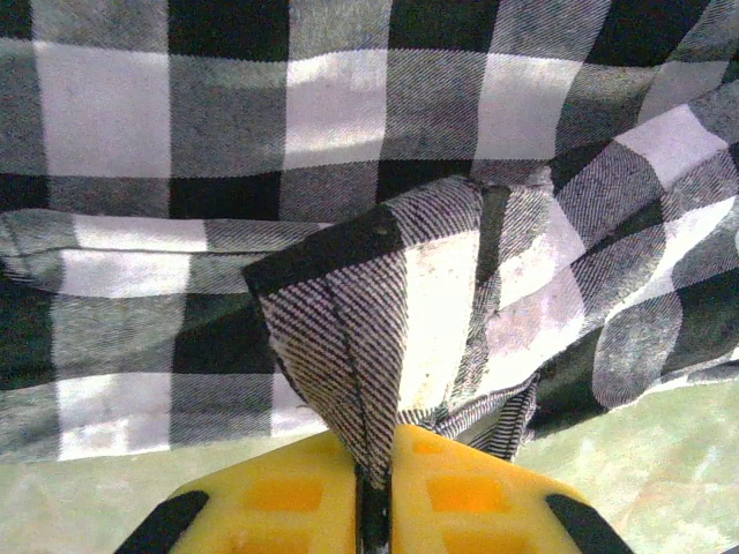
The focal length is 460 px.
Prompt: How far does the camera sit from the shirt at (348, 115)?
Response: 0.167 metres.

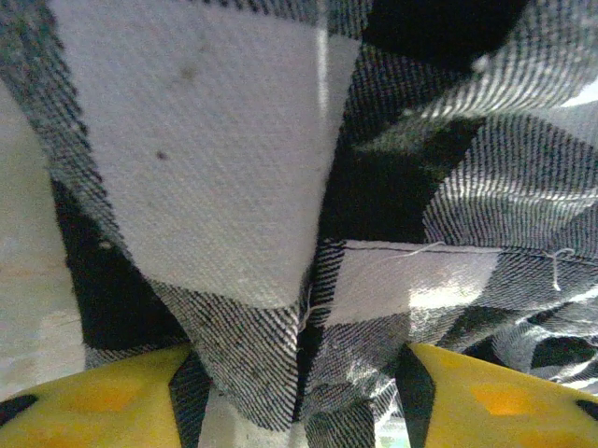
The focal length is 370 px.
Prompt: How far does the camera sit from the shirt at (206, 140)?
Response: 0.047 metres.

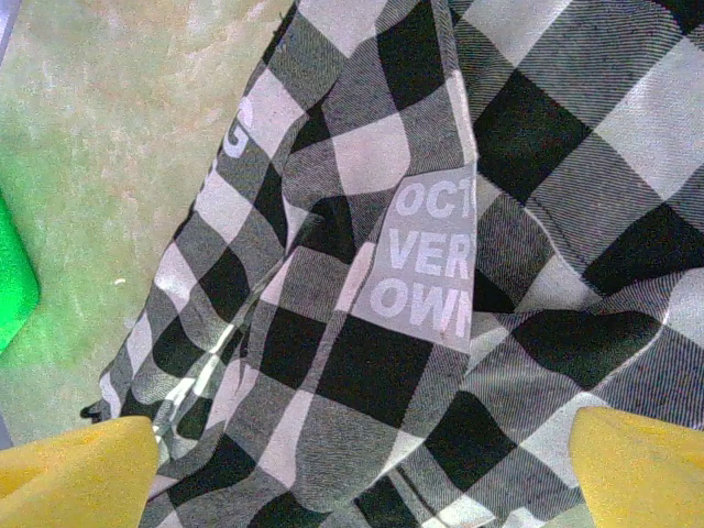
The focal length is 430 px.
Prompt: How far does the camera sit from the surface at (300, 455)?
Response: 0.171 metres.

